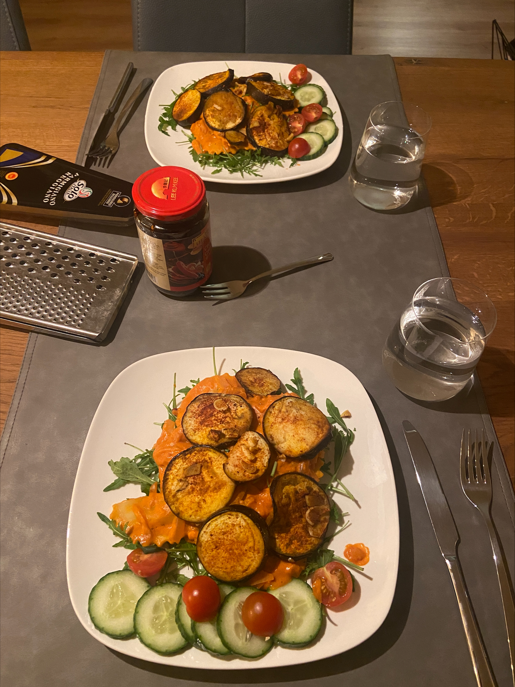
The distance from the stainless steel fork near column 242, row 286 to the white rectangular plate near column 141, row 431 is 19.1 cm.
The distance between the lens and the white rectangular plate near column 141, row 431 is 56.0 cm.
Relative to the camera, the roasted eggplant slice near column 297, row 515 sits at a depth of 49.5 cm.
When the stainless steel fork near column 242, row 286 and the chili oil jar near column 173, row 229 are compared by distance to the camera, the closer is the chili oil jar.
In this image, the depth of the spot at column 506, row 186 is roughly 77.8 cm.
